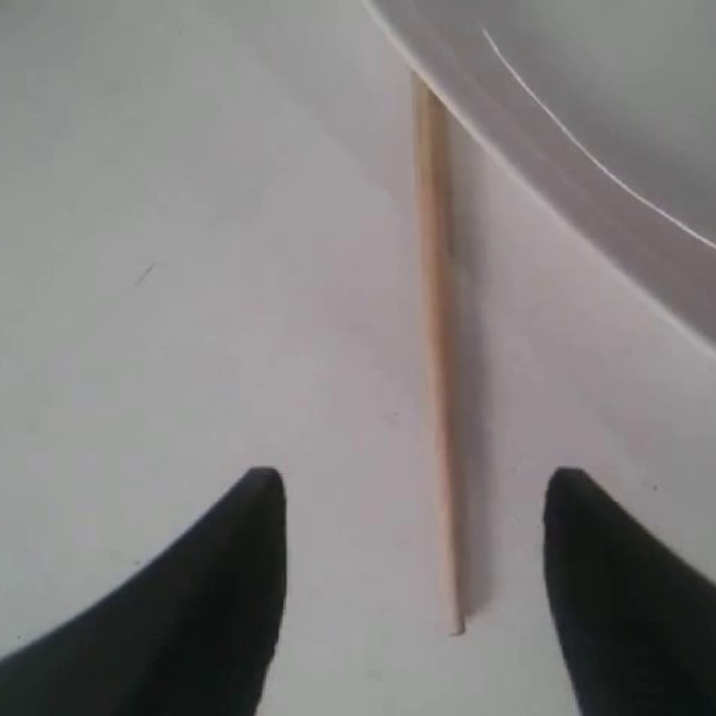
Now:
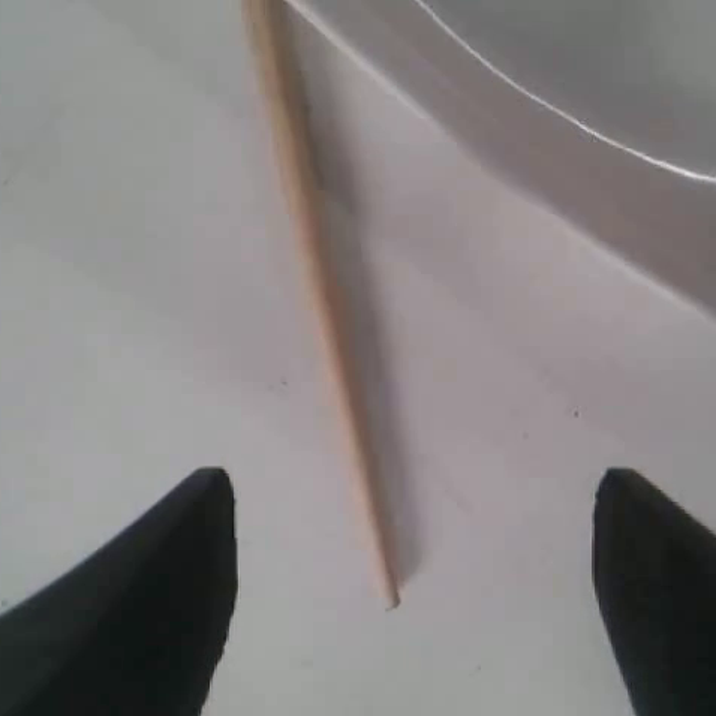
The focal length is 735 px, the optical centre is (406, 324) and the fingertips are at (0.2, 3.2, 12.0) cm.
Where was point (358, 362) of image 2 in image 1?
[460, 405]
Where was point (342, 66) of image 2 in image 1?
[481, 162]
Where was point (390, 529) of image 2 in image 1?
[466, 562]
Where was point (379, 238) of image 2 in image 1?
[496, 306]
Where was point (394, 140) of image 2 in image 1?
[518, 224]
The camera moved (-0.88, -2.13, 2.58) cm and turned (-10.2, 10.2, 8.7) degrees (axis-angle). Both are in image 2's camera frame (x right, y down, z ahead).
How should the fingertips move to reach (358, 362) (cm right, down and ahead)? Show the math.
Match in image 1: (460, 405)
Lens distortion: small
Corrected for the turn = (460, 405) rotated by (10.2, -10.2, -8.7) degrees = (331, 275)
Parallax in y = 275 - 362 = -87 px
Pixels from centre = 275 - 324 = -49 px
Depth = (focal length * move down - pixels from centre * move ahead) / parallax = (735 * (-2.13) - (-49) * 2.58) / (-87) = (-1565.55 - (-126.42)) / (-87) = -1439.13 / (-87) = 16.5 cm
Right of the camera = (x - centre x) * depth / focal length = (358 - 406) * 16.5 / 735 = -1.1 cm
Down from the camera = (y - centre y) * depth / focal length = (362 - 324) * 16.5 / 735 = 0.9 cm
From the fingertips = (right, down, depth) - fingertips = (-1.1, 0.9, 16.5) - (0.2, 3.2, 12.0) = (-1.3, -2.3, 4.5) cm
If I closed now, would that point be between the fingertips? no
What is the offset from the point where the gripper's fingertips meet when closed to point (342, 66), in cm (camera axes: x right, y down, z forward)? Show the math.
Match in image 1: (481, 162)
Lens distortion: small
Corrected for the turn = (481, 162) rotated by (10.2, -10.2, -8.7) degrees = (313, 18)
Parallax in y = 18 - 66 = -48 px
Pixels from centre = 18 - 324 = -306 px
Depth = (focal length * move down - pixels from centre * move ahead) / parallax = (735 * (-2.13) - (-306) * 2.58) / (-48) = (-1565.55 - (-789.48)) / (-48) = -776.07 / (-48) = 16.2 cm
Right of the camera = (x - centre x) * depth / focal length = (342 - 406) * 16.2 / 735 = -1.4 cm
Down from the camera = (y - centre y) * depth / focal length = (66 - 324) * 16.2 / 735 = -5.7 cm
From the fingertips = (right, down, depth) - fingertips = (-1.4, -5.7, 16.2) - (0.2, 3.2, 12.0) = (-1.6, -8.9, 4.2) cm
If I closed now, would that point be between the fingertips? no
